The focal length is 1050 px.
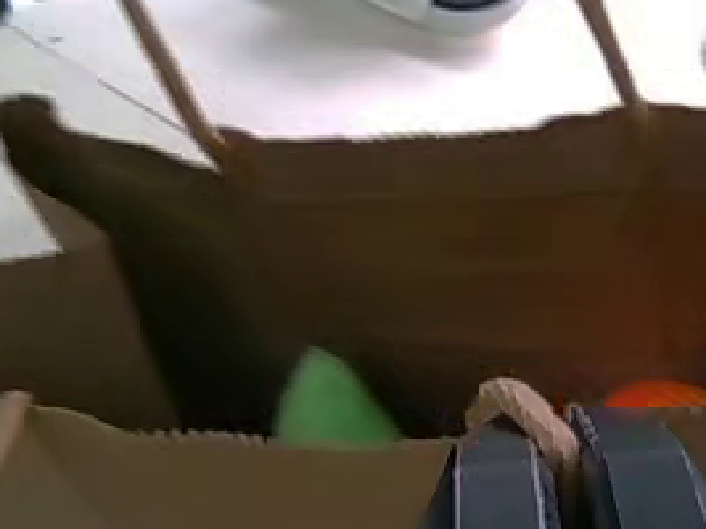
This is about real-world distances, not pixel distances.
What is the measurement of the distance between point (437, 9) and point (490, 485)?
0.53 meters

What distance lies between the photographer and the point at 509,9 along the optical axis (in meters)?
0.57

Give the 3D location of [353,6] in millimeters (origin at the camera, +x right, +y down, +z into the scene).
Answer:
(2, -151, 638)

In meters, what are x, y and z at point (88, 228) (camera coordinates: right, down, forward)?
(-0.055, -0.007, 0.229)

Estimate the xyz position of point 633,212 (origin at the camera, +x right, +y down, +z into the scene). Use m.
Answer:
(0.054, -0.010, 0.197)

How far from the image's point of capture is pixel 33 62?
63.5 centimetres

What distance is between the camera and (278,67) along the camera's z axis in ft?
1.92

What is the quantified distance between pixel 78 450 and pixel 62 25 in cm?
55.0

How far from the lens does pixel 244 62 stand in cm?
59.7

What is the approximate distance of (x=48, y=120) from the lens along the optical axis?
22.6 cm

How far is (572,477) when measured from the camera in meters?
0.08

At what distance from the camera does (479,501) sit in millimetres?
76

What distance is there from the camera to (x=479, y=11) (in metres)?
0.57

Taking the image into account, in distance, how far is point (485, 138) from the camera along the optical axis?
0.20 meters
